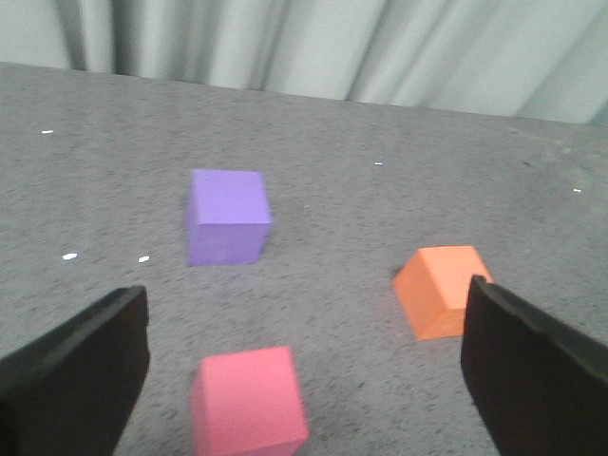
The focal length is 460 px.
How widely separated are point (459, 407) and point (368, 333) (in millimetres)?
94

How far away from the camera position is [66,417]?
7.1 cm

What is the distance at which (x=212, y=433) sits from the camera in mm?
273

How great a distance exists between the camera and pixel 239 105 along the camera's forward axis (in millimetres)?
578

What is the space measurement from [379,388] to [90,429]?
1.115 feet

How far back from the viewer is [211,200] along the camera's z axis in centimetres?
38.7

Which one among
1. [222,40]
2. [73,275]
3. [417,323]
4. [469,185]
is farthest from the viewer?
[469,185]

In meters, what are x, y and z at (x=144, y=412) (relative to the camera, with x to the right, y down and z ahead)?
(-0.111, 0.142, 0.325)

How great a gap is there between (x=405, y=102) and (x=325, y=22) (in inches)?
7.48

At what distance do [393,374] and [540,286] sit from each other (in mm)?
227

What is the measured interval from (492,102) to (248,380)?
62.9 cm

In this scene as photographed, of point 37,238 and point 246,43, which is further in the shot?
point 246,43

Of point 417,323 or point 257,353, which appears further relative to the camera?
point 417,323

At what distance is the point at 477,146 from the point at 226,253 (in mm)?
430

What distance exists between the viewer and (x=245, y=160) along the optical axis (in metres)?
0.52

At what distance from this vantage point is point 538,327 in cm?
8.0

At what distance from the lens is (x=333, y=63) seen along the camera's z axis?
609mm

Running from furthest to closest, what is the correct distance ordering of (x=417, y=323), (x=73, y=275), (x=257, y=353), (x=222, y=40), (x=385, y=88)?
(x=385, y=88) → (x=222, y=40) → (x=417, y=323) → (x=73, y=275) → (x=257, y=353)

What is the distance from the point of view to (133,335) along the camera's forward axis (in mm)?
94

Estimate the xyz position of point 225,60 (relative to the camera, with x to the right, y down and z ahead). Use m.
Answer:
(-0.099, -0.183, 0.584)

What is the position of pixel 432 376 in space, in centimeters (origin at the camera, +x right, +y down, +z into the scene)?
(11.1, 14.7, 40.5)

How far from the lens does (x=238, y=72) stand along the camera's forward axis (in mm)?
602

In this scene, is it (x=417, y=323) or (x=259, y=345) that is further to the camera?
(x=417, y=323)
